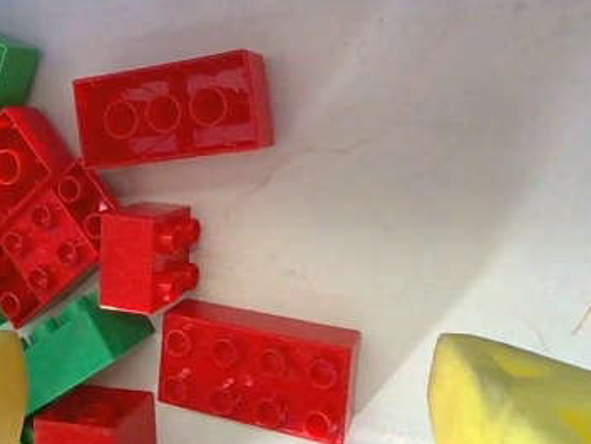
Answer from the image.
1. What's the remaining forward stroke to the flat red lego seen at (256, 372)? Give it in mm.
83 millimeters
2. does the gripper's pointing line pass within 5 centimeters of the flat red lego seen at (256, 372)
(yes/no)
No
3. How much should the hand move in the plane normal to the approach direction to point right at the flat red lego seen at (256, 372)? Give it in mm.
Right 10 millimeters, down 91 millimeters
